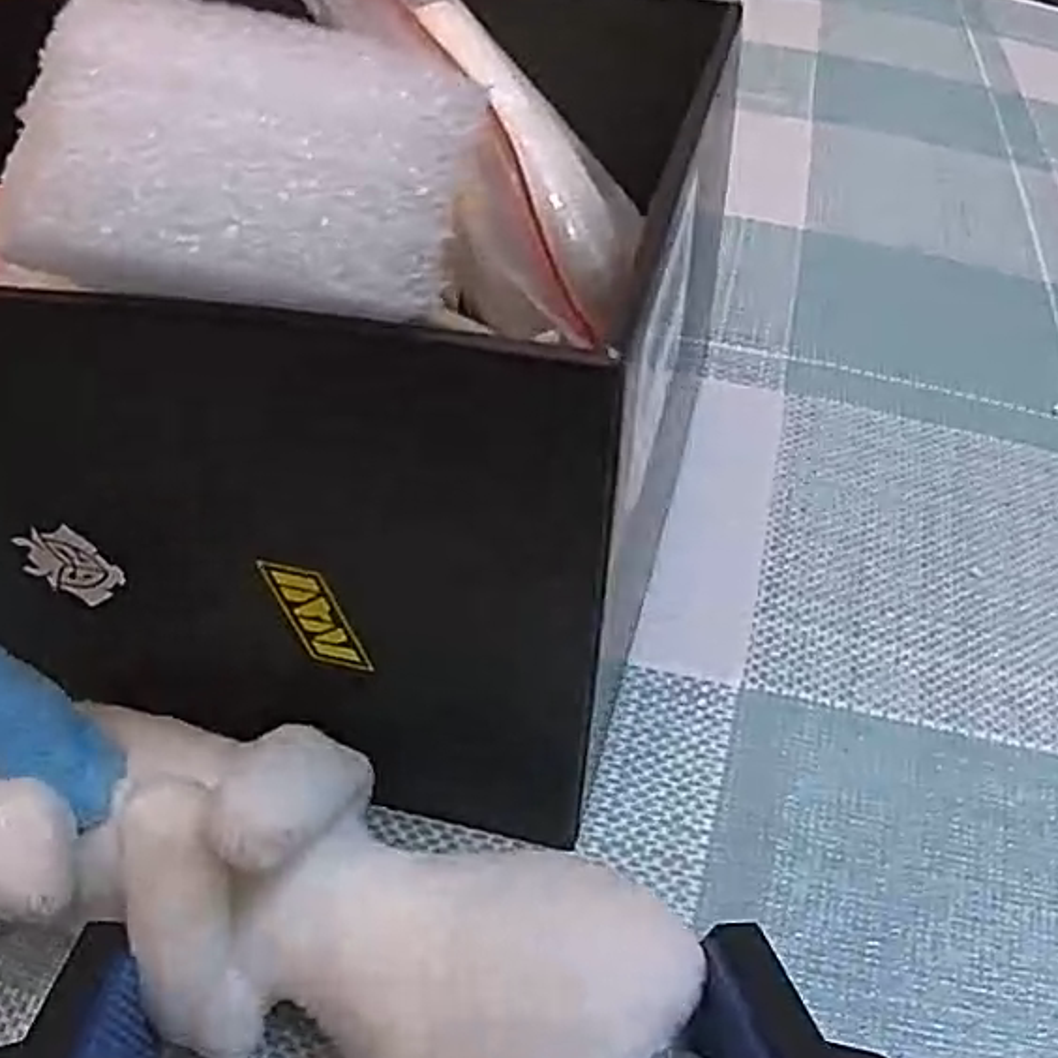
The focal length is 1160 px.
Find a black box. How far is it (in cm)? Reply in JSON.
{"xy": [392, 541], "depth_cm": 11.4}
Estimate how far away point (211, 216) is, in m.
0.085
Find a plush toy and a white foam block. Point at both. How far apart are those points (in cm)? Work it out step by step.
Plush toy: pixel (498, 997), depth ≈ 10.6 cm
White foam block: pixel (205, 151), depth ≈ 8.3 cm
Difference in the image plane ≈ 7.6 cm
Depth difference = 10.6 − 8.3 = 2.3 cm
Straight-line distance = √(difference in the image plane² + depth difference²) = √(7.6² + 2.3²) = 7.9 cm
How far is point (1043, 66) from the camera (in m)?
0.354
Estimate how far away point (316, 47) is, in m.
0.085
